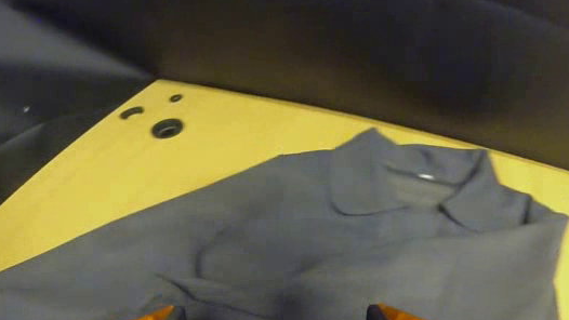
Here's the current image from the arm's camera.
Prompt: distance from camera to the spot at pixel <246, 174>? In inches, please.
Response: 17 inches

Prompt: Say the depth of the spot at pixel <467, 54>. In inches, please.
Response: 13 inches

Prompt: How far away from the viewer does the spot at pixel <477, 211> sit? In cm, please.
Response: 35 centimetres

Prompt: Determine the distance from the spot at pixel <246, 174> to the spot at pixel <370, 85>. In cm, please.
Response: 21 centimetres

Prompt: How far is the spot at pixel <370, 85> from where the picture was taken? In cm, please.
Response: 44 centimetres

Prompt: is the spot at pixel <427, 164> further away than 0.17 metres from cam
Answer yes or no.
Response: yes

